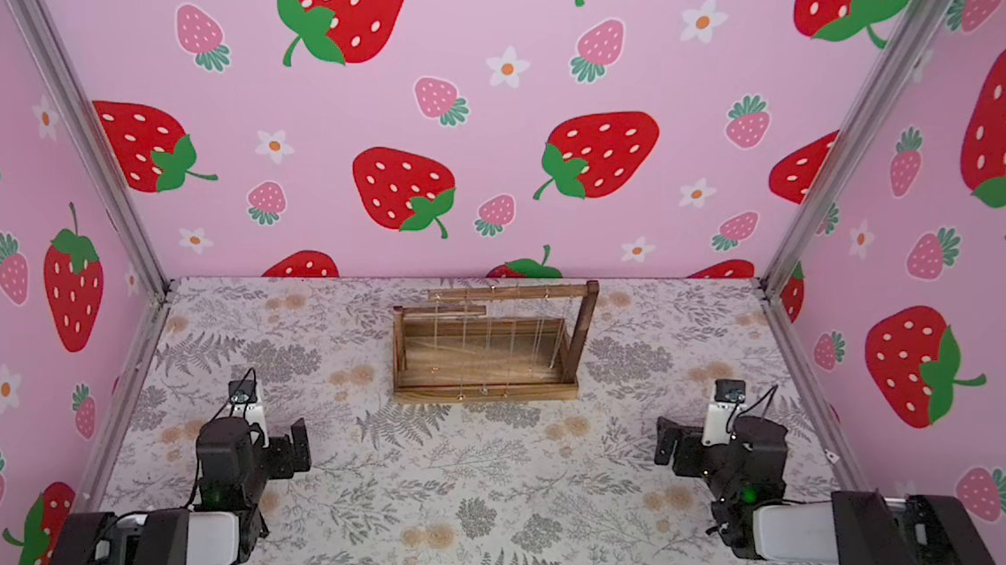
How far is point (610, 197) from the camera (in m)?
1.137
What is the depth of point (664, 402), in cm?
107.1
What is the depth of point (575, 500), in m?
0.958
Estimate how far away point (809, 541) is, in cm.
61.3
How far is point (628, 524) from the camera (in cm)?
93.4
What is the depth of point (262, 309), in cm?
120.4
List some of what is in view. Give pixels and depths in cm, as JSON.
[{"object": "wooden jewelry display stand", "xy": [469, 344], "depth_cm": 115.4}]
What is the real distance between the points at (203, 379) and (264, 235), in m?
0.288
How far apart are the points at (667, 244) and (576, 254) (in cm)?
16.9
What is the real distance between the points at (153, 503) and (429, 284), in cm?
60.8
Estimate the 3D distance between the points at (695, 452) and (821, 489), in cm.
25.3
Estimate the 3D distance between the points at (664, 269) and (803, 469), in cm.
45.1
